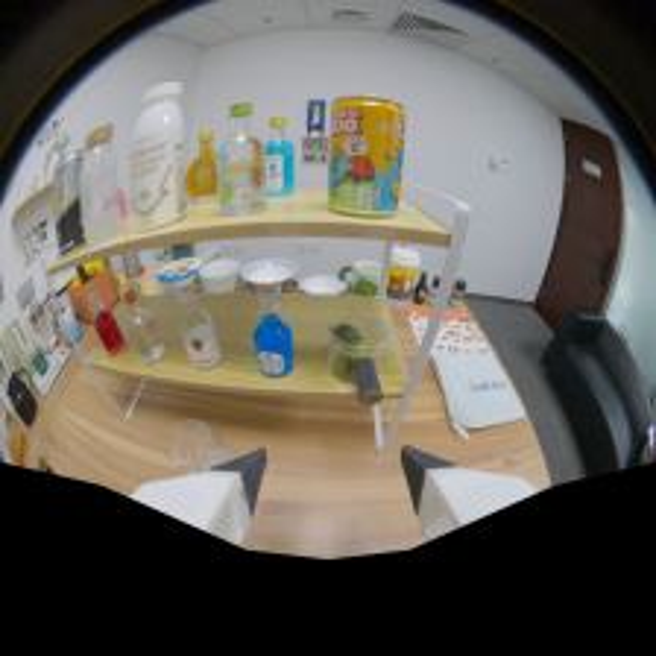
As seen in the photo, which lies farther from the camera: the spot at <358, 355> or the spot at <367, 147>? Answer: The spot at <358, 355>
What distance separates the spot at <156, 332> from the camera? Measure in cm. Answer: 27.0 centimetres
is the spot at <188, 265> more distant from the lens than the spot at <358, 197>
Yes or no? Answer: Yes
Would you say the spot at <203, 303> sits under 80 centimetres away from the camera? Yes or no? Answer: Yes
Need depth of the spot at <206, 525> from the camera. Measure in cm. Answer: 5.1 centimetres
How far apart are the spot at <188, 265> and the spot at <358, 197> in real space, point to point? Measure in cm. Answer: 65.8 centimetres
